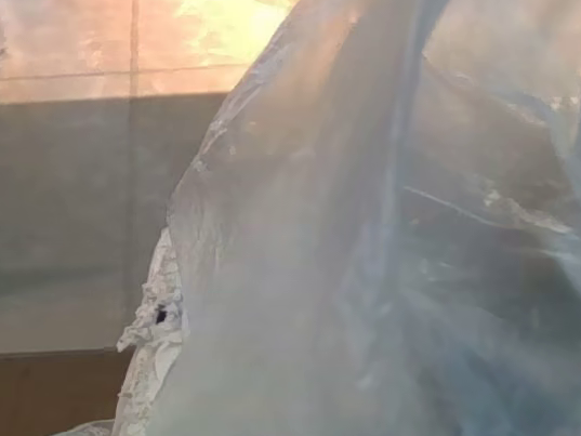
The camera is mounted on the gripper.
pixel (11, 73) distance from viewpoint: 1.3 m
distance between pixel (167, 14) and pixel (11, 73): 0.3 m
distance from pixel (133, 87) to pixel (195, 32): 0.2 m
